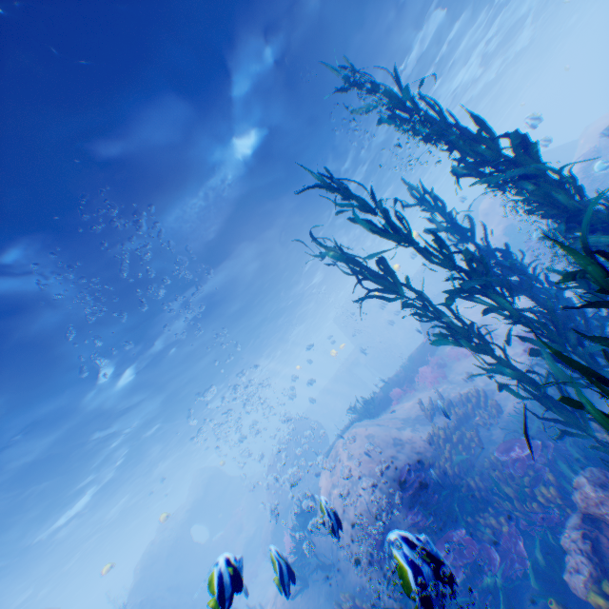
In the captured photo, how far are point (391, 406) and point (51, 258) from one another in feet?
48.8

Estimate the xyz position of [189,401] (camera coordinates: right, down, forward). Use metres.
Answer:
(-8.96, 7.54, 23.78)

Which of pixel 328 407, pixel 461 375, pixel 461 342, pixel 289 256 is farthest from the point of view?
pixel 328 407

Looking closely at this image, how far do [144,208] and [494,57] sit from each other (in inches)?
1208

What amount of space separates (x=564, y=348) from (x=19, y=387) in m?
13.8

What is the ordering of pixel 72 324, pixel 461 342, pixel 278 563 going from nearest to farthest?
pixel 278 563, pixel 461 342, pixel 72 324

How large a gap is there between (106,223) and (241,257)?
23.2 ft

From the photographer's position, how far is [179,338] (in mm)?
15398

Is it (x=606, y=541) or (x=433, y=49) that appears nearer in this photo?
(x=606, y=541)

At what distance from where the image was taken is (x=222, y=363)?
2359 cm

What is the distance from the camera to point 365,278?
18.5ft

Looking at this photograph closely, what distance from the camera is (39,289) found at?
7.77 meters

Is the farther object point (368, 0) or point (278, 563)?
point (368, 0)

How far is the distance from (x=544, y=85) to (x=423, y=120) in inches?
3687

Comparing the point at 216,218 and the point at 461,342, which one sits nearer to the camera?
the point at 461,342

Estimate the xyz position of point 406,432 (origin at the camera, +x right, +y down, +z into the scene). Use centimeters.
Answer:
(404, 506, 1204)

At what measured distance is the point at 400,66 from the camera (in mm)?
14062

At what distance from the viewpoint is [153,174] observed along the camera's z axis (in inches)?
317

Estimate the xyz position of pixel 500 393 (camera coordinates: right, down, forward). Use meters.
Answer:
(7.73, 3.50, 11.98)

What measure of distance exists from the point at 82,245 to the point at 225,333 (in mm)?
12612

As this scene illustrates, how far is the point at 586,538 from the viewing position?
5.36m

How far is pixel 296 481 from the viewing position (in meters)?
22.8

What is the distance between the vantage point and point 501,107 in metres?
43.6
